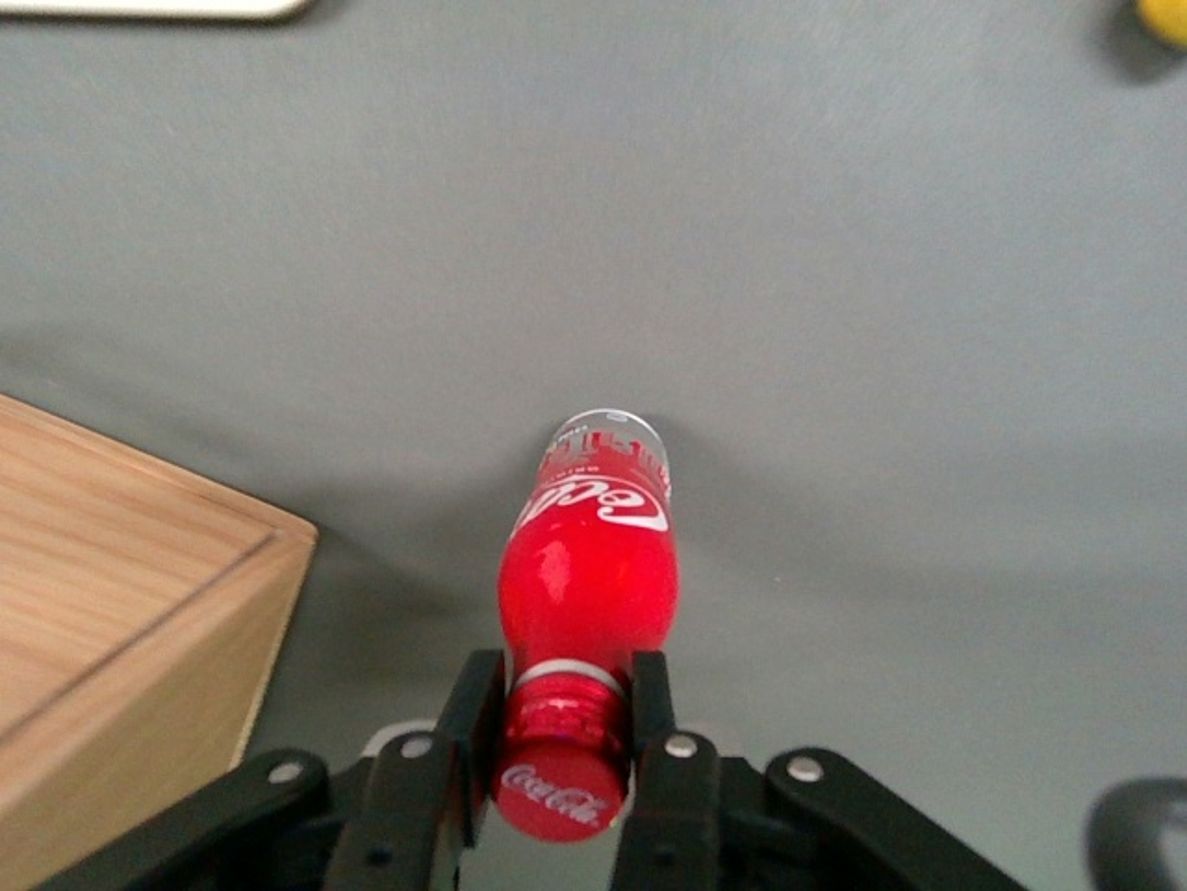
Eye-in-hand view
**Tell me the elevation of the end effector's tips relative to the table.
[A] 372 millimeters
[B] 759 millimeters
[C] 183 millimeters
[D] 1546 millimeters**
C

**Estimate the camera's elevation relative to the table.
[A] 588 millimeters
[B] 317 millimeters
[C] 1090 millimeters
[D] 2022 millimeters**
B

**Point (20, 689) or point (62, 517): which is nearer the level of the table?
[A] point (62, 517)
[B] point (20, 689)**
A

